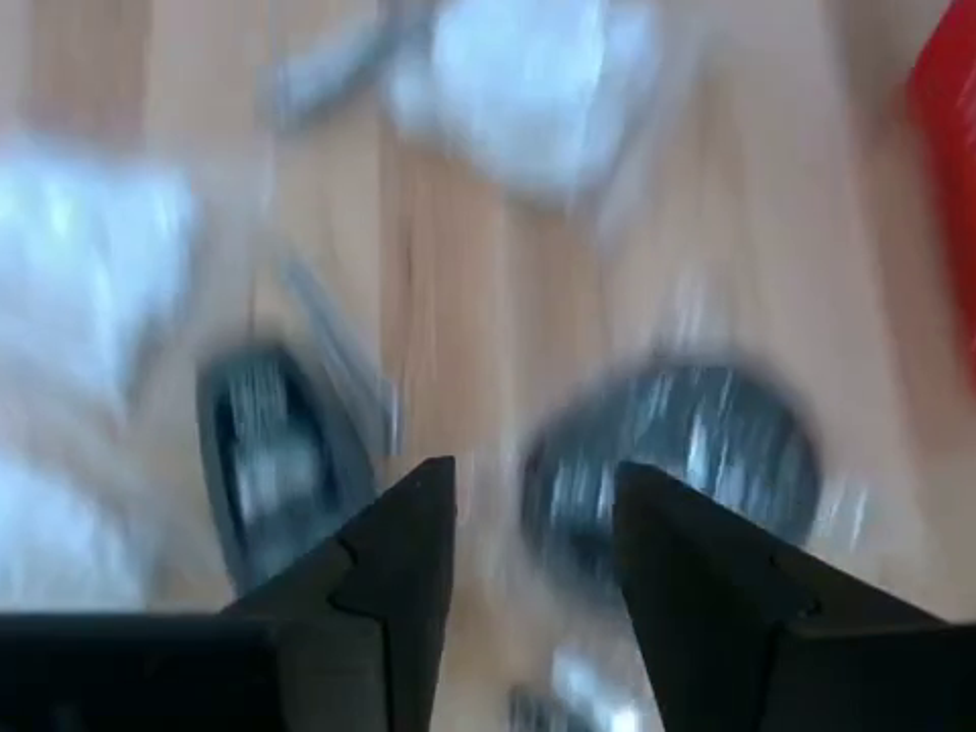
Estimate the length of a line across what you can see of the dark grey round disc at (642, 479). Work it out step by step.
True size ≈ 9.5 cm
Opposite edges: (520, 517), (804, 429)
Size in pixels = √((804 − 520)² + (517 − 429)²) = 297 px
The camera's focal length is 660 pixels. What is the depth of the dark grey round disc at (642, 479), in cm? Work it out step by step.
Depth = focal length × true size ÷ size in pixels = 660 × 9.5 ÷ 297 = 21.1 cm
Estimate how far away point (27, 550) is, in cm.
18.2
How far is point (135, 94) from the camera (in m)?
0.240
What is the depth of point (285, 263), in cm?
22.7
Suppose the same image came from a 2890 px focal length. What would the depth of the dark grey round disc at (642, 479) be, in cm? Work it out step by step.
Depth = focal length × true size ÷ size in pixels = 2890 × 9.5 ÷ 297 = 92.4 cm
